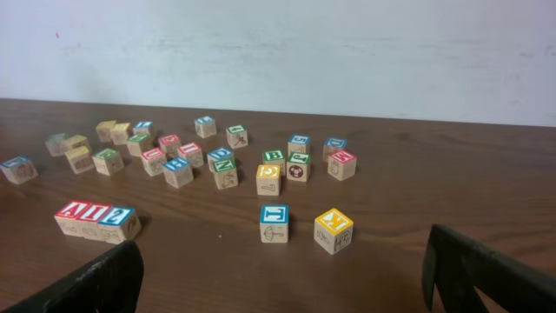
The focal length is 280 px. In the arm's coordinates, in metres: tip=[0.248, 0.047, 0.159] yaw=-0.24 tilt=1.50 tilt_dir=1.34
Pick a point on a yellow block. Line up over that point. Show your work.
Yellow block: pixel (333, 220)
Going straight down, the gripper lands: below the picture
Error right in the picture ≈ 0.058 m
Error up in the picture ≈ 0.164 m
Picture right, in the arm's axes = (cos(yaw), sin(yaw)) = (cos(-0.24), sin(-0.24)) = (0.971, -0.238)
Picture up, in the arm's axes = (-sin(yaw), cos(yaw)) = (0.238, 0.971)
Move = error right · picture right + error up · picture up = 0.058 · (0.971, -0.238) + 0.164 · (0.238, 0.971) = (0.095, 0.145) m
Target = tip + move = (0.248, 0.047) + (0.095, 0.145) = (0.343, 0.192) m
Length of the move = √(0.095² + 0.145²) = 0.173 m
Lined up before moving (within 0.02 m)? 0.173 ≥ 0.02, so no
